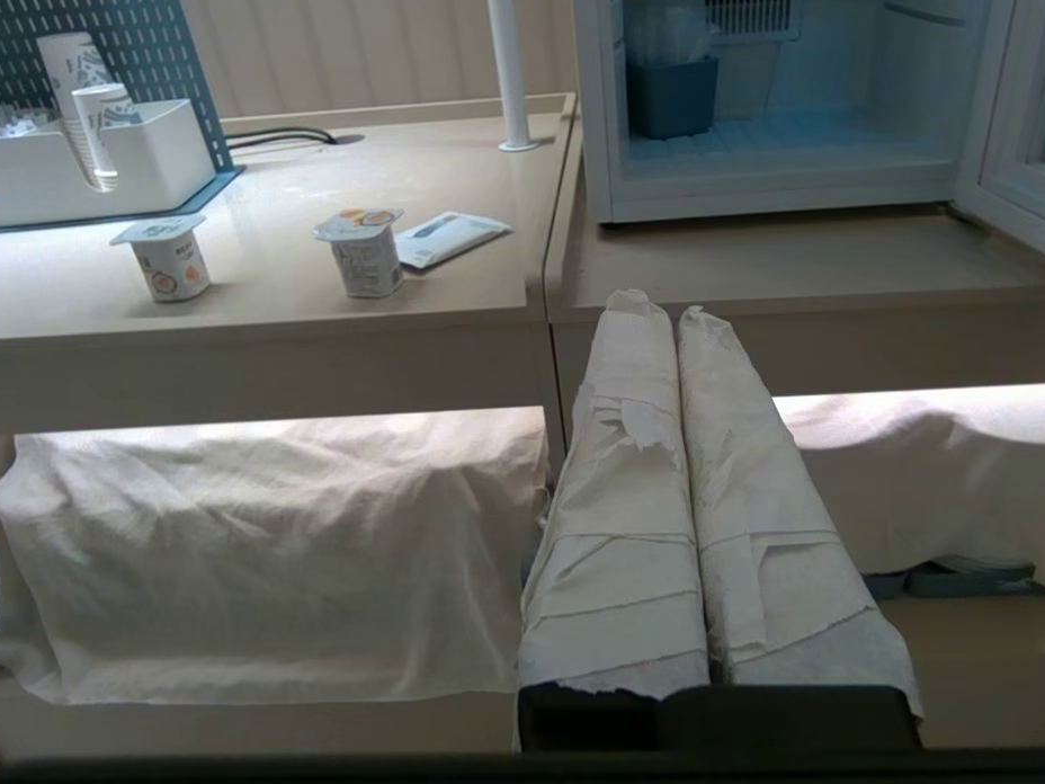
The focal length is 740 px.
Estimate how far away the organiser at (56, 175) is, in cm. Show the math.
Real span: about 9.8 cm
Edges: (49, 132), (64, 219)
Span in pixels = sqrt((64 - 49)^2 + (219 - 132)^2) = 88 px
Distance from the camera = focal length * real span / span in pixels = 740 * 9.8 / 88 = 82.4 cm
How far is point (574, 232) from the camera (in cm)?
70.6
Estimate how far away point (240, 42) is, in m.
1.132
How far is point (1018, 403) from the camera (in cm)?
84.1
